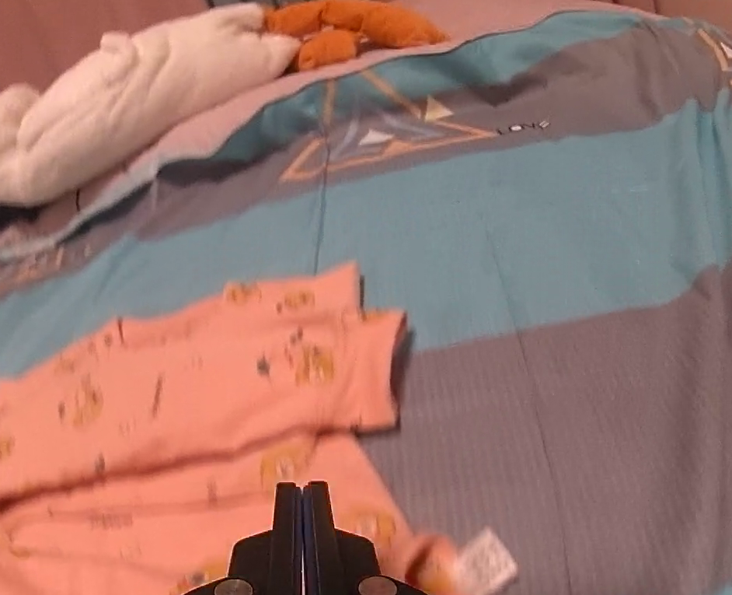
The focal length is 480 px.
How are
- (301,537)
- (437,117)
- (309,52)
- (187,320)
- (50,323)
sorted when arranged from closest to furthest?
(301,537) < (187,320) < (50,323) < (437,117) < (309,52)

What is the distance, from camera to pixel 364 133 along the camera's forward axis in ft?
1.866

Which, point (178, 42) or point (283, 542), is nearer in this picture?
point (283, 542)

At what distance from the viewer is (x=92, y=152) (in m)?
0.587

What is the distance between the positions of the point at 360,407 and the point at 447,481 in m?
0.055

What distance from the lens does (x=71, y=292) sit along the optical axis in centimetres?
45.9

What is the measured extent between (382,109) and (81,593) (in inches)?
22.42

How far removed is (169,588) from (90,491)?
9.5 cm

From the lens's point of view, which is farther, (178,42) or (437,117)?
(178,42)

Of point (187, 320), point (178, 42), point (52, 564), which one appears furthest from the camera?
point (178, 42)

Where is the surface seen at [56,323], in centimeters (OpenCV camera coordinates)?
(-31.7, 1.7, 42.2)

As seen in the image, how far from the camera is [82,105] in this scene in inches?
21.89

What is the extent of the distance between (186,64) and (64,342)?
451mm

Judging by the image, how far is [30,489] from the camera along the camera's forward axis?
0.764 ft

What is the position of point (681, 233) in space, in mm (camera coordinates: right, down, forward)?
(217, -52, 278)

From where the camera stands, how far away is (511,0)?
2.865ft

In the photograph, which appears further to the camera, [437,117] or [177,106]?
[177,106]

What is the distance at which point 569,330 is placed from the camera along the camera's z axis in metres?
0.248

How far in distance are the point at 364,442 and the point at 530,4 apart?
0.996 m

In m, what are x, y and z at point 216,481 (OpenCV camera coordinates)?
(-0.074, 0.091, 0.219)

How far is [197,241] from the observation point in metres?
0.465

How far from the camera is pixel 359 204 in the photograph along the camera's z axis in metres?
0.427

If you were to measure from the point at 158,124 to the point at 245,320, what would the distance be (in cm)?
45.8
